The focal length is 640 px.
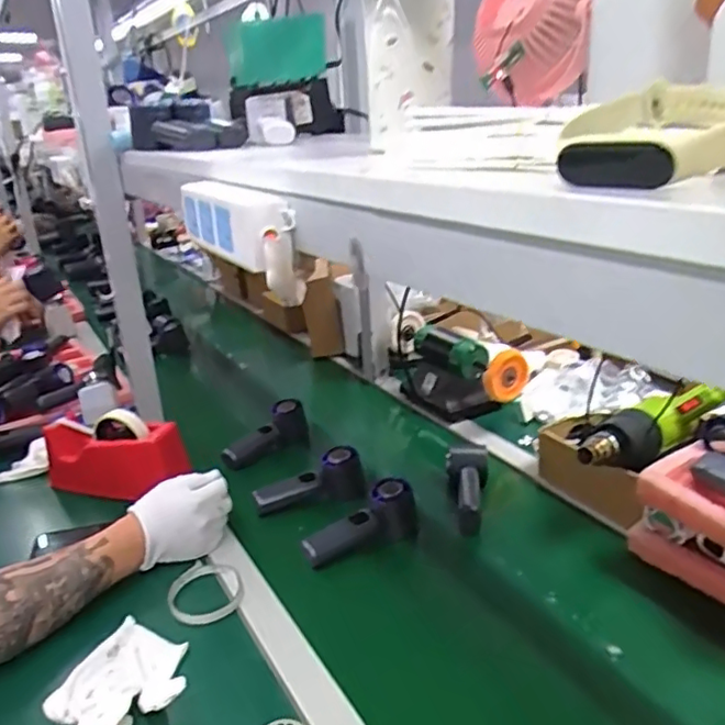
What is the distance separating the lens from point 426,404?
3.591ft

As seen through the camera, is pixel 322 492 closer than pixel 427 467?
Yes

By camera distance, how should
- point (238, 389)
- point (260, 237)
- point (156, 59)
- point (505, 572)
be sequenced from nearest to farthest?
1. point (260, 237)
2. point (505, 572)
3. point (238, 389)
4. point (156, 59)

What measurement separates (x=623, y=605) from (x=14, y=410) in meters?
0.934

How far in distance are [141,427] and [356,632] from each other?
1.332 ft

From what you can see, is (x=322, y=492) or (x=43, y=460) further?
(x=43, y=460)

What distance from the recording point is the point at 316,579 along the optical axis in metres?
0.854

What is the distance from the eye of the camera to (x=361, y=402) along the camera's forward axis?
125.4cm

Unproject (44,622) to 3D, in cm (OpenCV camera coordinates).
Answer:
(-31.4, 25.7, 63.4)

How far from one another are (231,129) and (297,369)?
72.6cm

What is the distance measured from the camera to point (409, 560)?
2.874ft

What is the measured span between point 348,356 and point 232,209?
32.68 inches

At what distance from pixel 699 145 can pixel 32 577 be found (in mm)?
677

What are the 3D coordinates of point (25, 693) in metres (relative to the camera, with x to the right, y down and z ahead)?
(-0.315, 0.310, 0.601)

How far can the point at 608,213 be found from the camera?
230 millimetres

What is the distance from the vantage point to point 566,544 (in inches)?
31.04

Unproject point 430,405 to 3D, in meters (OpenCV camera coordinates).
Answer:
(0.115, 0.074, 1.090)

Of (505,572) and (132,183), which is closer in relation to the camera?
(505,572)

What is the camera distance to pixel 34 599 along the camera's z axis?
0.628 m

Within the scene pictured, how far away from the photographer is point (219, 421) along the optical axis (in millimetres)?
1549

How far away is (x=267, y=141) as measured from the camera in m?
0.786

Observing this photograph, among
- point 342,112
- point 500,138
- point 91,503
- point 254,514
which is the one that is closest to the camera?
point 500,138

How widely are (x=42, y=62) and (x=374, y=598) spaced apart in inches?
59.89
